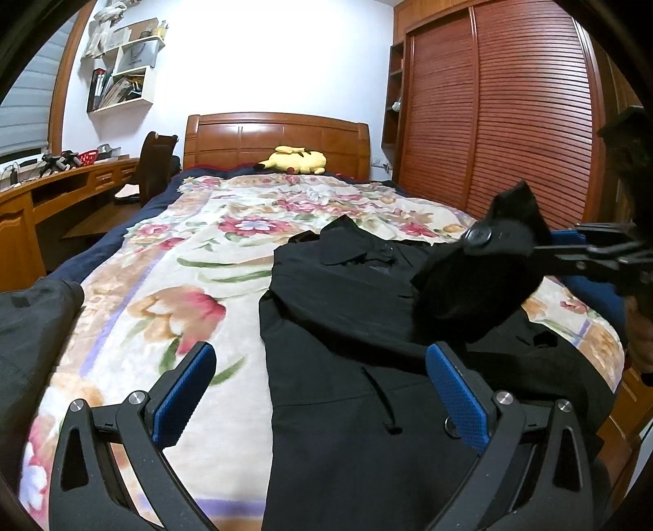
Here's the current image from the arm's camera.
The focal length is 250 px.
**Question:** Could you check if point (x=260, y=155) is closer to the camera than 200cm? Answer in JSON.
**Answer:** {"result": true}

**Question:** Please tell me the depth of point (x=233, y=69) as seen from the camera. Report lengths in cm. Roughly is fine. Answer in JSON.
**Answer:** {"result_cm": 123}

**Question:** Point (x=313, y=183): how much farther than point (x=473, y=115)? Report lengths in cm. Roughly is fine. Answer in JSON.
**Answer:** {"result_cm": 49}

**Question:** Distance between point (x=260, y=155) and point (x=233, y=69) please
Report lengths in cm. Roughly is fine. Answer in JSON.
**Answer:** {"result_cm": 72}

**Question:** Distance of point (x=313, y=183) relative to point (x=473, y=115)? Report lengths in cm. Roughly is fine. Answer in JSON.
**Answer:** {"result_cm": 94}

